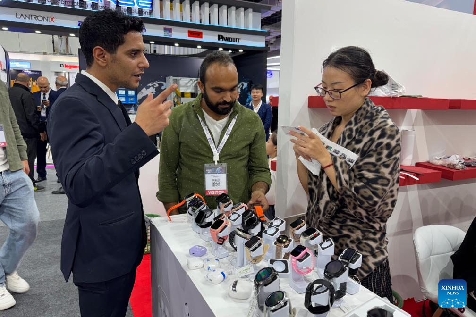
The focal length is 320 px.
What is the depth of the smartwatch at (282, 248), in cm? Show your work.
Edges: (283, 234), (283, 258)
Real size: about 8.1 cm
Size in the image = 258 - 234 = 24 px
Depth = focal length * real size / size in the image = 320 * 8.1 / 24 = 108.0 cm
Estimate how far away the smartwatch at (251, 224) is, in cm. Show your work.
Edges: (243, 229), (259, 220)
Real size: about 6.7 cm
Size in the image = sqrt((259 - 243)^2 + (229 - 220)^2) = 18 px
Depth = focal length * real size / size in the image = 320 * 6.7 / 18 = 119.1 cm
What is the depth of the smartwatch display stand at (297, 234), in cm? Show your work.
Edges: (296, 220), (296, 245)
Real size: about 8.6 cm
Size in the image = 245 - 220 = 25 px
Depth = focal length * real size / size in the image = 320 * 8.6 / 25 = 110.1 cm
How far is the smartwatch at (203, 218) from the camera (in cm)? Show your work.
Edges: (195, 221), (214, 213)
Real size: about 8.4 cm
Size in the image = sqrt((214 - 195)^2 + (221 - 213)^2) = 21 px
Depth = focal length * real size / size in the image = 320 * 8.4 / 21 = 128.0 cm
